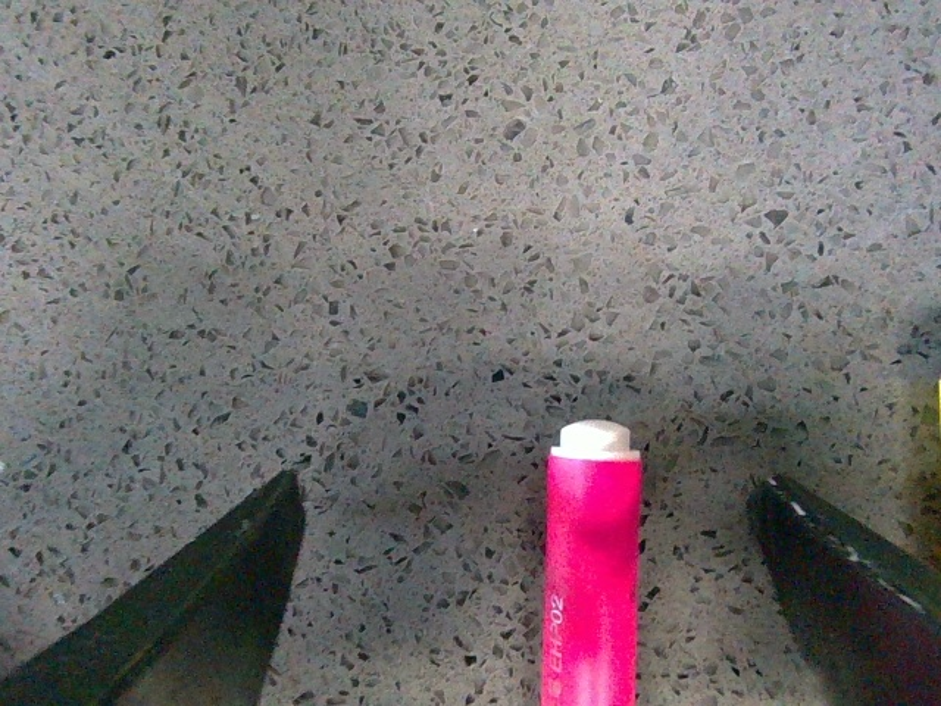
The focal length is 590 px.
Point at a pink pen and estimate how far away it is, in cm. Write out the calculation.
Pixel: (590, 621)
Edges: (548, 562), (637, 565)
Apparent size = √((637 - 548)² + (565 - 562)²) = 89 px
Real size ≈ 1.3 cm
Distance = focal length · real size / apparent size = 590 · 1.3 / 89 = 8.6 cm
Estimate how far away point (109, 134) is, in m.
0.115
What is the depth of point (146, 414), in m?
0.109
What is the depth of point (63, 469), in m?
0.109
